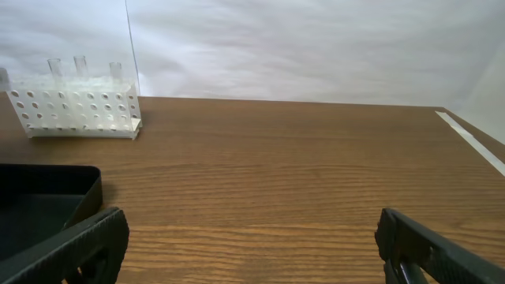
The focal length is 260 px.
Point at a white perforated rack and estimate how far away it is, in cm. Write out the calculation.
Position in the image: (80, 106)
Endpoints: (74, 135), (75, 78)
Span in the image = sqrt((75 - 74)^2 + (135 - 78)^2) = 57 px
True span: about 9.8 cm
Distance = focal length * true span / span in the image = 260 * 9.8 / 57 = 44.7 cm
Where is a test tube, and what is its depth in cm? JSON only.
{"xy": [80, 59], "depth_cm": 46.0}
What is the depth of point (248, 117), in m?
0.554
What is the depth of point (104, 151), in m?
0.420
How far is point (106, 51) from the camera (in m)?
0.549
